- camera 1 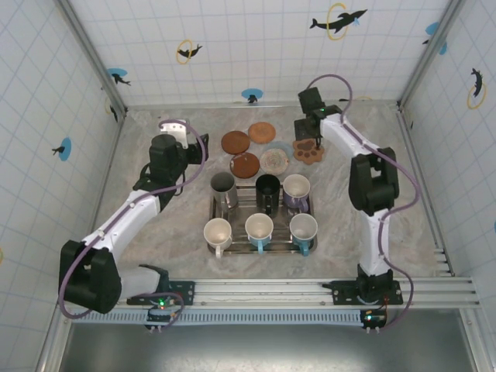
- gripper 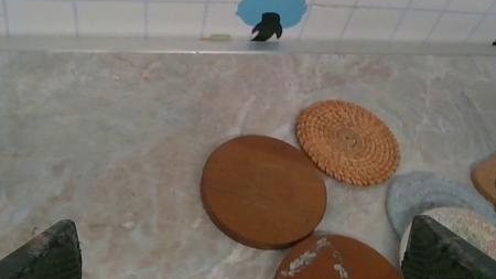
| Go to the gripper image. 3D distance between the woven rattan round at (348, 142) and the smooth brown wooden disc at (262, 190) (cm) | 12 |
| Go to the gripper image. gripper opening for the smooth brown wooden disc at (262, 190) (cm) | 11 |
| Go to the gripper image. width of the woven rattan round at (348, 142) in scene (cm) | 11 |
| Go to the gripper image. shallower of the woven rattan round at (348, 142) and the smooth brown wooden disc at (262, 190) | smooth brown wooden disc |
